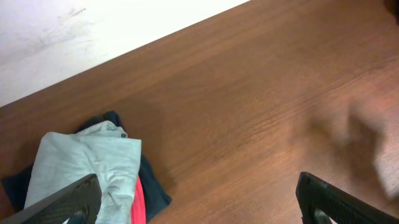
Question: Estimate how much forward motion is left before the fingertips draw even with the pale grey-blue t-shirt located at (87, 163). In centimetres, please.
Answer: Looks like 21.5 centimetres.

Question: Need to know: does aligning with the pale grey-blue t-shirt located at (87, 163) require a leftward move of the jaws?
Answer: Yes

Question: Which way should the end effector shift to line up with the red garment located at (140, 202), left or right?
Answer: Pretty sure it's left.

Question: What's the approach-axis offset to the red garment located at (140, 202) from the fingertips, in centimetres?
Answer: Close to 20.3 centimetres.

